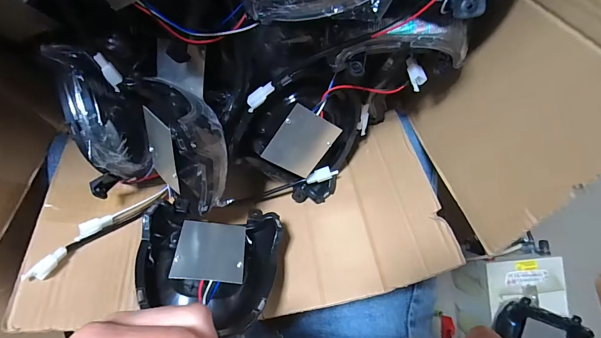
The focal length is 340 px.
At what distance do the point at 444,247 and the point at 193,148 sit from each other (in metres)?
0.240

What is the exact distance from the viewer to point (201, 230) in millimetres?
360

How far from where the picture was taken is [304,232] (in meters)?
0.399

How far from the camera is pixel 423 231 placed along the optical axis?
0.339 metres

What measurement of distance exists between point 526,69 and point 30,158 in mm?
487

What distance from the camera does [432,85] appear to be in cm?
38.1

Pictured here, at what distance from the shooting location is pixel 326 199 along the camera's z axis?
414 millimetres

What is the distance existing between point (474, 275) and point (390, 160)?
440mm

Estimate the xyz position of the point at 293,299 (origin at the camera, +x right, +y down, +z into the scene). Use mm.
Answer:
(-7, 134, 354)

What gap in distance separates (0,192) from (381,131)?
0.408m

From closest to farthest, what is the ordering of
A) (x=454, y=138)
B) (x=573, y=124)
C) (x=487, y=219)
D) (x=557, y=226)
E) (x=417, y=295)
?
(x=573, y=124) → (x=487, y=219) → (x=454, y=138) → (x=417, y=295) → (x=557, y=226)

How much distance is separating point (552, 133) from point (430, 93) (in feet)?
0.468

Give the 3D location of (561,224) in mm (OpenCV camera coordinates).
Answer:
(892, 191, 1194)

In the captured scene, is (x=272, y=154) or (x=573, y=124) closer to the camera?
(x=573, y=124)

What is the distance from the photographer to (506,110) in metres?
0.302

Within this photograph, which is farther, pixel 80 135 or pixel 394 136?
pixel 394 136

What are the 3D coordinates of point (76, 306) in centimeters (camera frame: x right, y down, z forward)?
(-19.7, 12.2, 30.1)

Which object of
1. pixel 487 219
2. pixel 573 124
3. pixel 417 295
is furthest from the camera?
pixel 417 295

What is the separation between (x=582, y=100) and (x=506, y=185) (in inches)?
3.35

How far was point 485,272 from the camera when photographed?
0.654m

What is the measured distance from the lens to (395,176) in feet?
1.275

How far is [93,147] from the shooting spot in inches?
12.44

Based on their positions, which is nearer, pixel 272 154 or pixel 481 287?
pixel 272 154
